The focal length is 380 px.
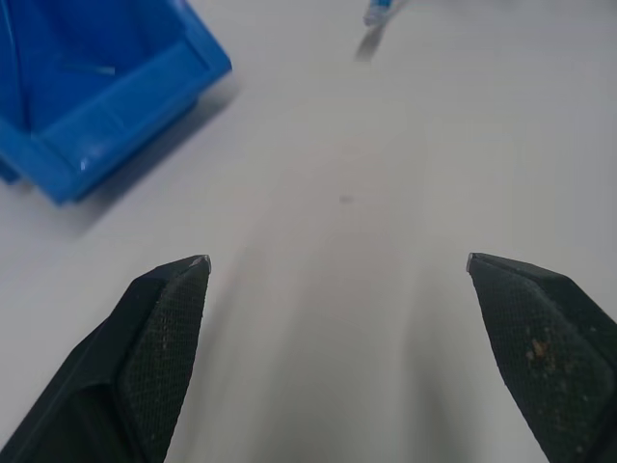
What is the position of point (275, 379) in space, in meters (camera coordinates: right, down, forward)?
(-0.012, 0.053, 0.137)

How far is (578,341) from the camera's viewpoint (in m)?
0.062

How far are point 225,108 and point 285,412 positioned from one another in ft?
0.551

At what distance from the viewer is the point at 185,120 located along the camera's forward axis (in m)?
0.217

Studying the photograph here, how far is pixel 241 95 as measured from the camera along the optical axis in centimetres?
22.7

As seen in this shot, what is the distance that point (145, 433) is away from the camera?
6.3 centimetres

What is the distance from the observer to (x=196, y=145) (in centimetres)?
20.7

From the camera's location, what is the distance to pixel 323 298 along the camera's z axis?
0.154 meters

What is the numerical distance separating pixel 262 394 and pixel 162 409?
0.225 ft

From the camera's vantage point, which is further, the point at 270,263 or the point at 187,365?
the point at 270,263

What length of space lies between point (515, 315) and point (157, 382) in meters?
0.073

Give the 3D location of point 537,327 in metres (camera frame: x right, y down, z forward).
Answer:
(0.044, 0.018, 0.072)

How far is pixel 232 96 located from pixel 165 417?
196 mm

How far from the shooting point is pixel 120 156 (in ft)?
0.559

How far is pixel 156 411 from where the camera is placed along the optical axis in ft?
0.221

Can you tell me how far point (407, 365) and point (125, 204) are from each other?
14.8 cm

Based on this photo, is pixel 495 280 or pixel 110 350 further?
pixel 495 280

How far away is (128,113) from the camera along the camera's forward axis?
17.0 centimetres

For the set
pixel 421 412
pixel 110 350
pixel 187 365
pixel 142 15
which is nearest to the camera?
pixel 110 350

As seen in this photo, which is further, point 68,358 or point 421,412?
point 421,412

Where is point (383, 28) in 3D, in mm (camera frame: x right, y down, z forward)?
(52, -143, 263)

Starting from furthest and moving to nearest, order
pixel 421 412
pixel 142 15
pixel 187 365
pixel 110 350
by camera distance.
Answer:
pixel 142 15, pixel 421 412, pixel 187 365, pixel 110 350
